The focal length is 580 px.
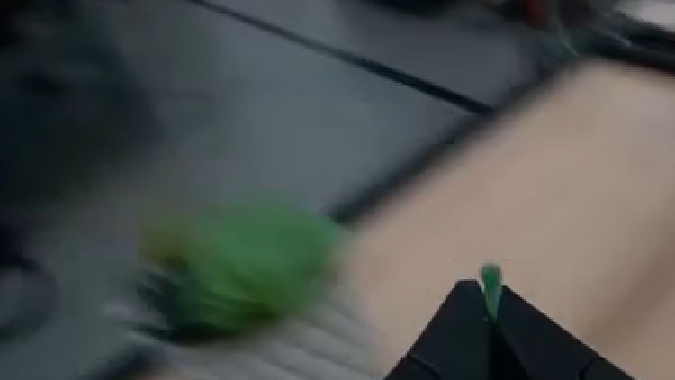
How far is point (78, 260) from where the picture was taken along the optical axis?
2.292 meters

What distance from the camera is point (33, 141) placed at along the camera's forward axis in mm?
3219

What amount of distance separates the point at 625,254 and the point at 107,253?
6.947 ft

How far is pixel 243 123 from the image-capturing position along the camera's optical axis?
279.4cm

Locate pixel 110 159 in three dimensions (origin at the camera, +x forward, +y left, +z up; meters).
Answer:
(2.856, 1.018, 0.136)

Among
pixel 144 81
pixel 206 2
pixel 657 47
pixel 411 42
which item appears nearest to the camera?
pixel 657 47

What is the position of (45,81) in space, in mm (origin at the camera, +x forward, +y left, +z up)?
(3484, 1571, 586)

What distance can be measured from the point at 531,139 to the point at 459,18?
2.593 metres

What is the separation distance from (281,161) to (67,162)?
3.694 feet

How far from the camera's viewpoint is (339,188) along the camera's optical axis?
2.192 meters

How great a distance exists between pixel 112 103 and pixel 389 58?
5.007 feet

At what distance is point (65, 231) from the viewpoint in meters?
2.471

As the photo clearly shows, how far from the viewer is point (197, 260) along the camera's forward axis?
1.203ft

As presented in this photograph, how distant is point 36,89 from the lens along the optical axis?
3.480 m

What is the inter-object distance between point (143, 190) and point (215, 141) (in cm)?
37.4

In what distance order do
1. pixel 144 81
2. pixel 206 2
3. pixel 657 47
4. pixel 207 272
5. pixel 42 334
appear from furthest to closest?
pixel 206 2 > pixel 144 81 > pixel 42 334 > pixel 657 47 > pixel 207 272

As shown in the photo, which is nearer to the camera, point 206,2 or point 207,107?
point 207,107

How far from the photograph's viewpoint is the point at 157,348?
1.201 feet

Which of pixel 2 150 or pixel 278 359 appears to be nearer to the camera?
pixel 278 359

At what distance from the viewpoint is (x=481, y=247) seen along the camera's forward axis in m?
0.529

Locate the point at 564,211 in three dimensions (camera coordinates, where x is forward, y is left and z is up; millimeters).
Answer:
(534, -218, -20)

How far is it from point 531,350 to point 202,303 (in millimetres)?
297

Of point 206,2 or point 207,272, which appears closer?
point 207,272
